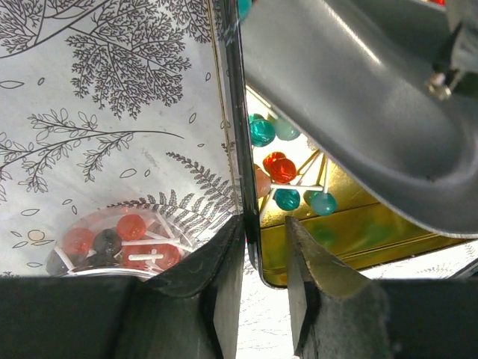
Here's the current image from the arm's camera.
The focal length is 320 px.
State whether the grey metal scoop appears left or right of the gripper. Answer: It's right for the grey metal scoop.
Robot, how far forward along the approach axis is the grey metal scoop from your fingertips in centimeters? Answer: About 3.4 cm, forward only.
